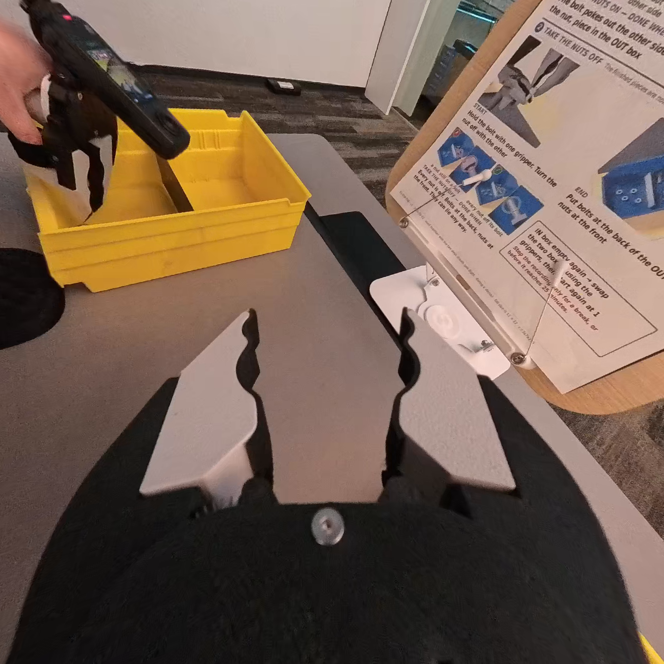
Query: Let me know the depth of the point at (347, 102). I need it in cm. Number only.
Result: 272.8
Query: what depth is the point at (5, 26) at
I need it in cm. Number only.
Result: 22.8
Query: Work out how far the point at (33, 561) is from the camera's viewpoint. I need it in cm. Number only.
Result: 21.2
